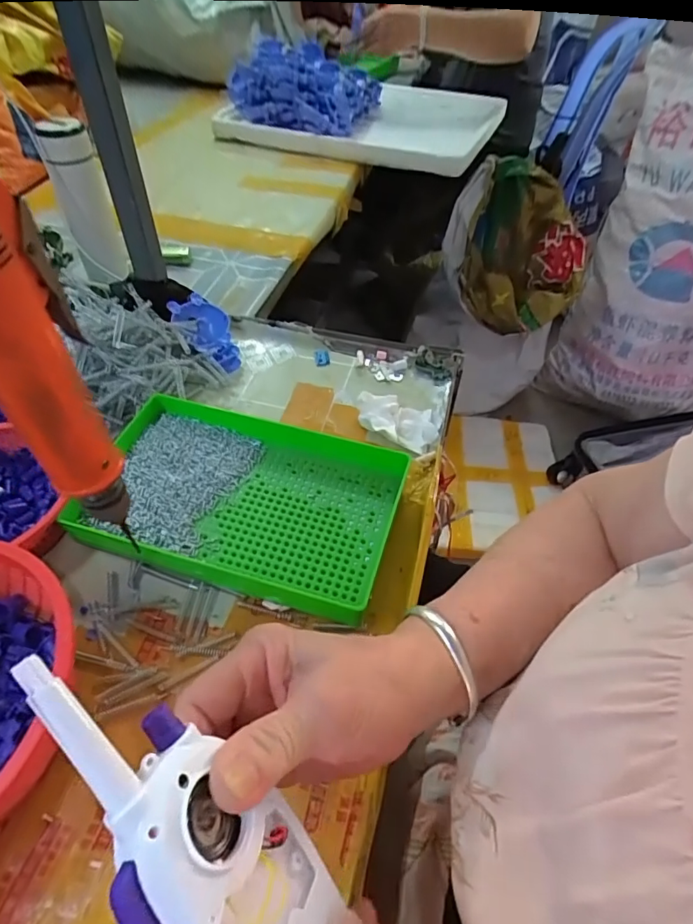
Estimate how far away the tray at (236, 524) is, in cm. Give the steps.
Edge pixels: (64, 508), (369, 599)
True size ≈ 25.7 cm
Size in pixels = sqrt((369 - 64)^2 + (599 - 508)^2) = 318 px
Focal length ≈ 510 px
Distance = focal length * true size / size in pixels = 510 * 25.7 / 318 = 41.2 cm
